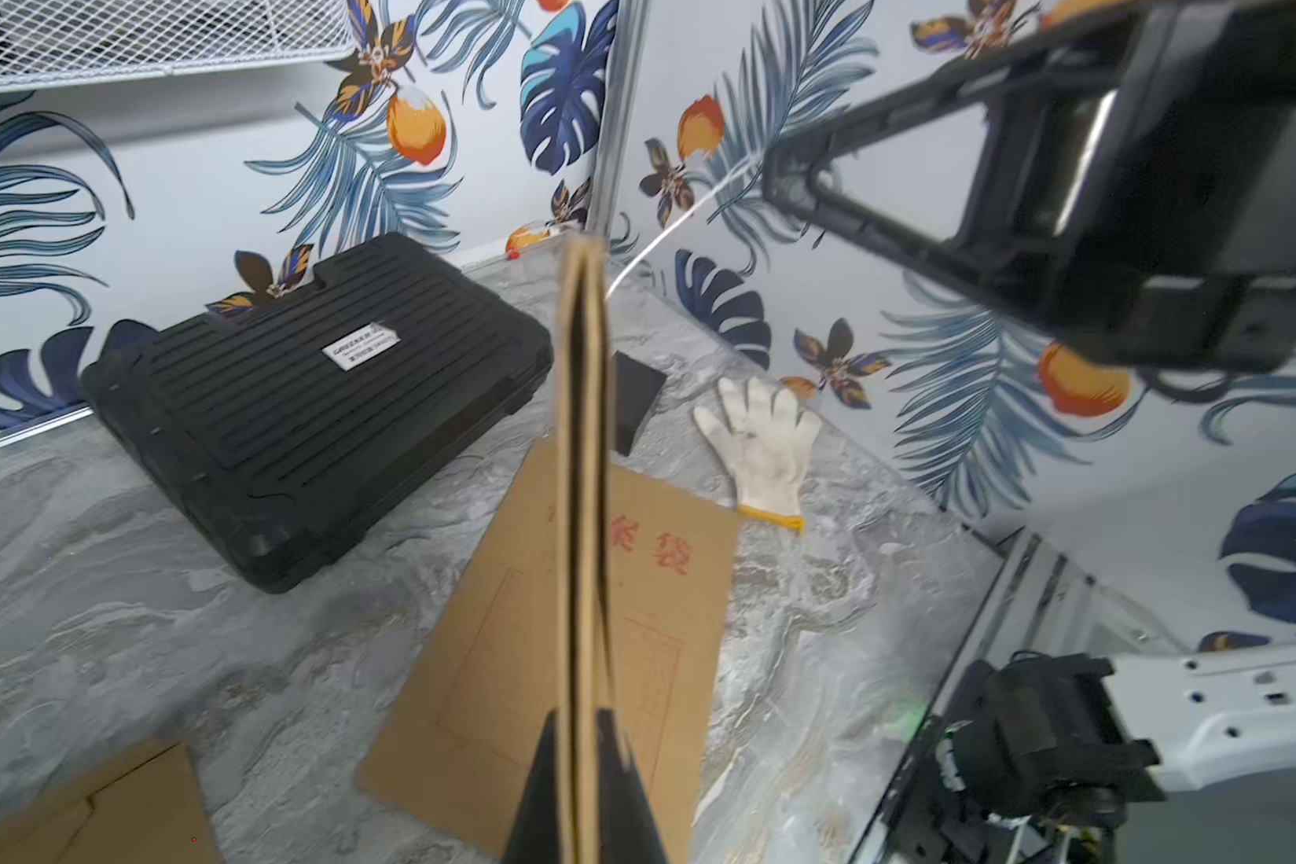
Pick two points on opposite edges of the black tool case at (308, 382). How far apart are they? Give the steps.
Real size ≈ 35.8 cm
Edge pixels: (170, 498), (449, 266)
Apparent size = √((449 - 170)² + (498 - 266)²) = 363 px
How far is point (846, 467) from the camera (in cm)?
64.3
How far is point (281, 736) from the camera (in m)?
0.381
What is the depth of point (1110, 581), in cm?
57.0
